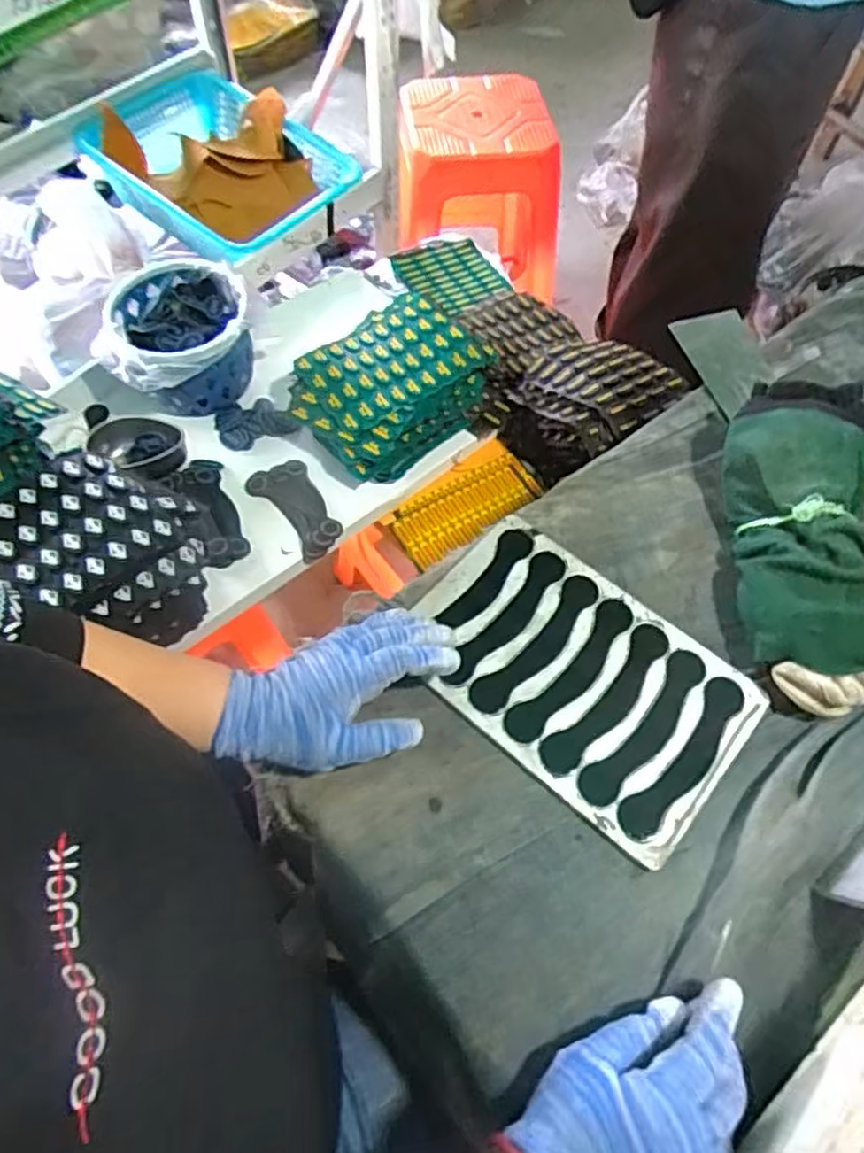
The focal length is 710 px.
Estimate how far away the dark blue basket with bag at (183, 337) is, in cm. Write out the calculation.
Opposite edges: (92, 346), (253, 346)
Real size ~ 20.6 cm
Size in the image = 253 - 92 = 161 px
Distance = focal length * real size / size in the image = 710 * 20.6 / 161 = 90.8 cm
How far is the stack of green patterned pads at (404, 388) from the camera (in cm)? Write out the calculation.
Opposite edges: (316, 440), (468, 331)
Real size ~ 23.6 cm
Size in the image = sqrt((468 - 316)**2 + (440 - 331)**2) = 187 px
Distance = focal length * real size / size in the image = 710 * 23.6 / 187 = 89.6 cm
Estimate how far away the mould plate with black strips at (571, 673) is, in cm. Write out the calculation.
Opposite edges: (443, 575), (714, 791)
Real size ~ 26.3 cm
Size in the image = sqrt((714 - 443)**2 + (791 - 575)**2) = 347 px
Distance = focal length * real size / size in the image = 710 * 26.3 / 347 = 53.8 cm
